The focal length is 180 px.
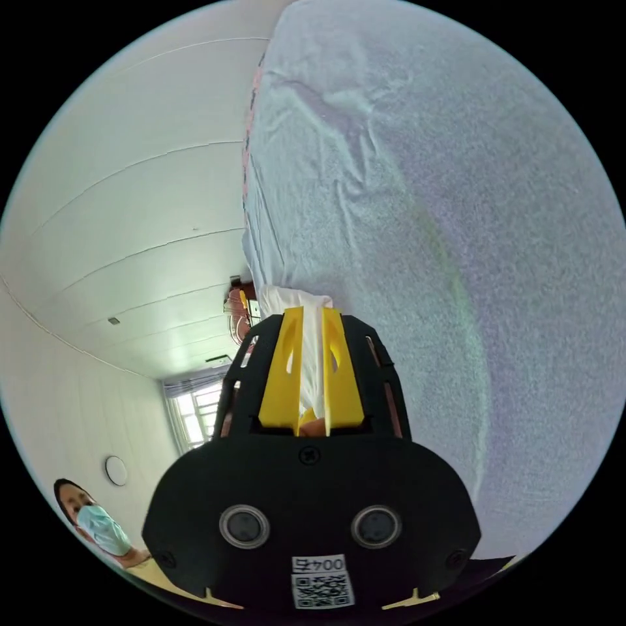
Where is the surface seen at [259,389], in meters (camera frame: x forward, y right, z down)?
(0.068, -0.023, 0.029)

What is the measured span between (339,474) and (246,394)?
1.78 inches

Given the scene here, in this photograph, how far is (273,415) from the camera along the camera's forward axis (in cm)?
6.0

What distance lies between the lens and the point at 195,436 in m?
2.562

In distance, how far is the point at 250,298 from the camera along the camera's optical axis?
1.473 m

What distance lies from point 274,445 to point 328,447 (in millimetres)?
16

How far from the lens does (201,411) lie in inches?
111.20

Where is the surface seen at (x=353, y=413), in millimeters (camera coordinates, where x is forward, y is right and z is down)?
(61, 15, 36)

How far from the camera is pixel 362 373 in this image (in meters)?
0.075

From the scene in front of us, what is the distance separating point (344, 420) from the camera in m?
0.059

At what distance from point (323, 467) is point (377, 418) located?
27 mm

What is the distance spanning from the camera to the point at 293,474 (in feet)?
0.130

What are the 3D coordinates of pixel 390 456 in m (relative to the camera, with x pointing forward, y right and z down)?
(0.043, 0.023, 0.042)

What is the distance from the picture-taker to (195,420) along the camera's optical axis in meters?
2.710

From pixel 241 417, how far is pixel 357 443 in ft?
0.137

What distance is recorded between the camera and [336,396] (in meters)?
0.067
